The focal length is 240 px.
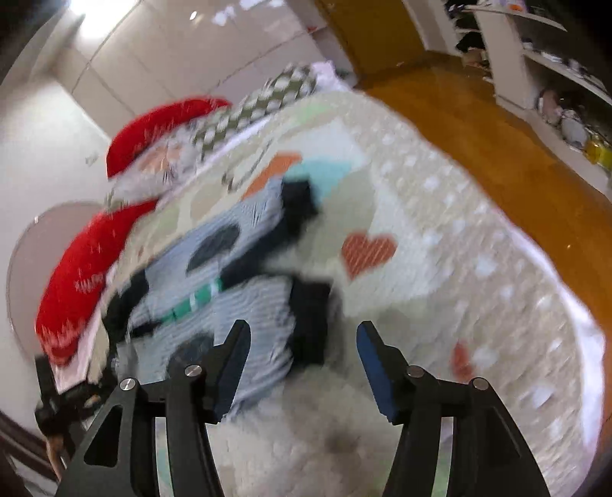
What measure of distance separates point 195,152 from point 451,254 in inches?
31.94

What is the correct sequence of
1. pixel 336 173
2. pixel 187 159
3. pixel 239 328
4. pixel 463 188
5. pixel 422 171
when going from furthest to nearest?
pixel 187 159
pixel 336 173
pixel 422 171
pixel 463 188
pixel 239 328

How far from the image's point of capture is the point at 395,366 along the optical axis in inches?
3.05

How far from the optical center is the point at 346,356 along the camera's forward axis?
144 millimetres

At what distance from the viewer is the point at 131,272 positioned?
0.508 metres

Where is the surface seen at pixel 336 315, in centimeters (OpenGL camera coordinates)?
(2.4, -3.7, -16.4)

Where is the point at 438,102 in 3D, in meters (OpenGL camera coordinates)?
(1.012, 1.198, -1.216)

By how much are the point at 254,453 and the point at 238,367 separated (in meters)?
0.102

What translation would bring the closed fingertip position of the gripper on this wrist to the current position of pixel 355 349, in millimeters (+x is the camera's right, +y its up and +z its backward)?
(33, -20, -14)

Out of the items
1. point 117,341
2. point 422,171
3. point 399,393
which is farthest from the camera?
point 117,341

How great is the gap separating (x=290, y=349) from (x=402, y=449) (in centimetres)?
11.2

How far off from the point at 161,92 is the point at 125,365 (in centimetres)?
229.2

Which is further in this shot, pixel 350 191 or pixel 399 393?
pixel 350 191

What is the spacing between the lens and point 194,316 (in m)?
0.239

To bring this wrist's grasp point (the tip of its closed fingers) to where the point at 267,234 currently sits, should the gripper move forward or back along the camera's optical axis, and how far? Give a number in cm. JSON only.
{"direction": "forward", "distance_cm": 8.2}

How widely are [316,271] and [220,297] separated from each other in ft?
0.328

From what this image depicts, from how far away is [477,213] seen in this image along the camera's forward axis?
0.499ft

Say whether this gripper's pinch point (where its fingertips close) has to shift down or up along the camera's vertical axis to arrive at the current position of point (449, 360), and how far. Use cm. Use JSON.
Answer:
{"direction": "down", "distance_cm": 1.9}

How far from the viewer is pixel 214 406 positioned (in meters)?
0.061

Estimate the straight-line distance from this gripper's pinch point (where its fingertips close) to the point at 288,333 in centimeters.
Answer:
2.8

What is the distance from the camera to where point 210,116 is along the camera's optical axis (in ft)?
1.985

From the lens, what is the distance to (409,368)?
0.242ft

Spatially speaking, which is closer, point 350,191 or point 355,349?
point 355,349

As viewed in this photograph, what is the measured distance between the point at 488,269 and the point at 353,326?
10.5 cm

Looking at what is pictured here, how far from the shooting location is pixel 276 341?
0.511 ft

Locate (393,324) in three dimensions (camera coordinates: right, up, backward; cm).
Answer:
(5.8, -3.9, -13.9)
